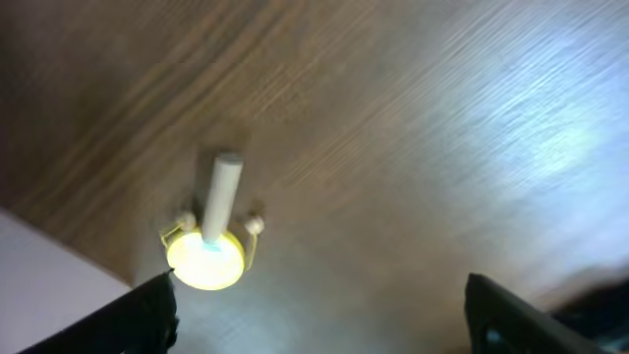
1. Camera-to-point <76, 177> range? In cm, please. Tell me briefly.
Depth: 19.7 centimeters.
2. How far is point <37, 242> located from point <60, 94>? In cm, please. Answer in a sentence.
It comes to 10.6 centimeters.
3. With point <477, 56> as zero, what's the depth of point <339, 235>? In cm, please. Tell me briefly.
By about 4.1 centimeters.
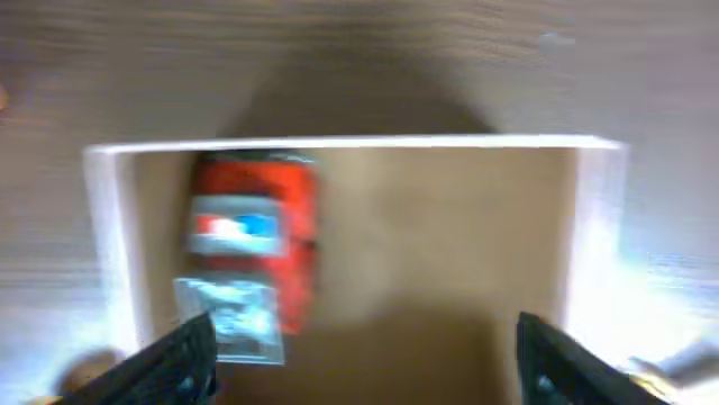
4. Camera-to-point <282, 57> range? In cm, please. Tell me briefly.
Depth: 22.2 centimeters.
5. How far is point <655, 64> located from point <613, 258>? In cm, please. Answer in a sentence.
It comes to 12.1 centimeters.
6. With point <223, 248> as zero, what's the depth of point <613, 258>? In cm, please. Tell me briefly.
By about 6.8 centimeters.
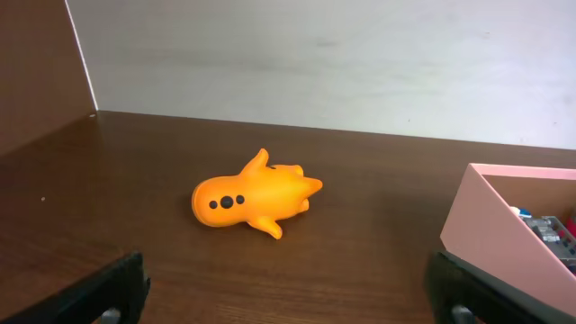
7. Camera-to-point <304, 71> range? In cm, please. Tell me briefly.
Depth: 56.8 centimeters.
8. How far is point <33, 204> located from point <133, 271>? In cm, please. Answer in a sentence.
It comes to 40.6 centimeters.
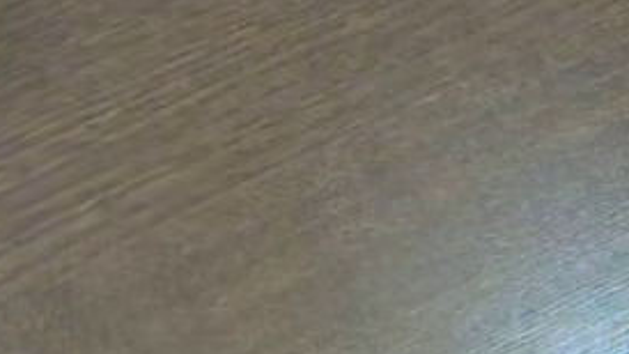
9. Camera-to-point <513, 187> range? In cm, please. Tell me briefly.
Depth: 25.4 centimeters.
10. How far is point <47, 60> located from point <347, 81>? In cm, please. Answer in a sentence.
It comes to 9.7 centimeters.
